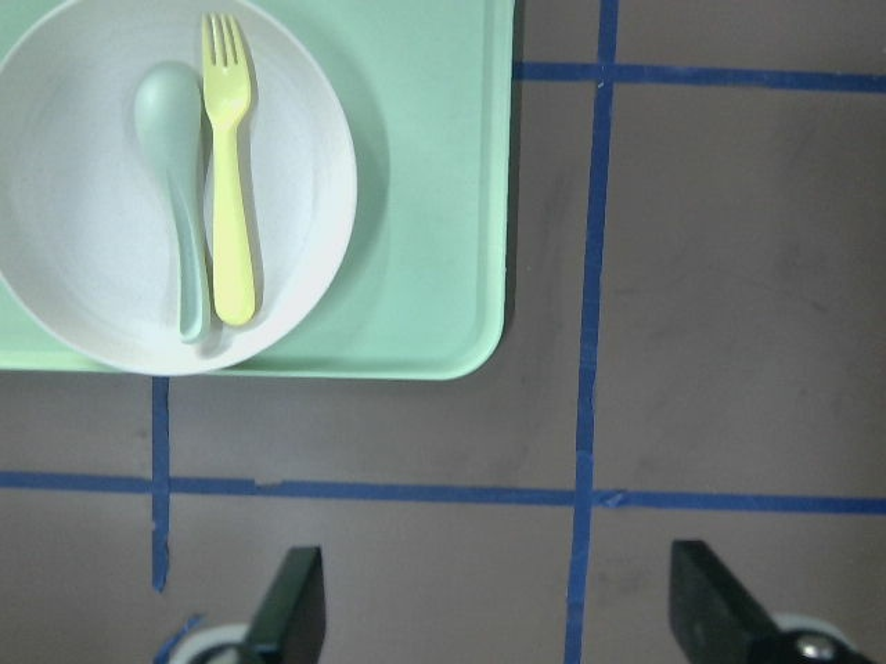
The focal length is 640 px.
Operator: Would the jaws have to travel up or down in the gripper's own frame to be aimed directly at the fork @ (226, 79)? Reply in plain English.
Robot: To aim directly at the fork @ (226, 79), the end effector must shift, in its own frame, up.
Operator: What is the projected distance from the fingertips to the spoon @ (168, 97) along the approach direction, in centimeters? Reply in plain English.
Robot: Ignoring sideways offset, the spoon @ (168, 97) is ahead of the fingertips along the gripper's axis by 19cm.
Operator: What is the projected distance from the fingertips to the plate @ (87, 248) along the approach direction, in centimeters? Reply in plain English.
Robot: Ignoring sideways offset, the plate @ (87, 248) is ahead of the fingertips along the gripper's axis by 20cm.
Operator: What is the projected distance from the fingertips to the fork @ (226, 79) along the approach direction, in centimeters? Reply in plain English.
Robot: Ignoring sideways offset, the fork @ (226, 79) is ahead of the fingertips along the gripper's axis by 20cm.
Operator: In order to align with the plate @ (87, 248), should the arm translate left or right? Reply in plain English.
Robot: The lateral correction needed for the plate @ (87, 248) is to the left.
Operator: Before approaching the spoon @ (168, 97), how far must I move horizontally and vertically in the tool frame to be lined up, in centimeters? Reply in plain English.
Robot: To center the spoon @ (168, 97) on the tool axis, the gripper moves 16cm left and 16cm up.
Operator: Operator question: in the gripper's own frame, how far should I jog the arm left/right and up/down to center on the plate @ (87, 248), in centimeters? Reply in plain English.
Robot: In the end effector's frame, pointing the fingers straight at the plate @ (87, 248) calls for a shift of 21cm left and 8cm up.
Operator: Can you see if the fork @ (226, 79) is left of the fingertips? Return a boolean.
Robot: true
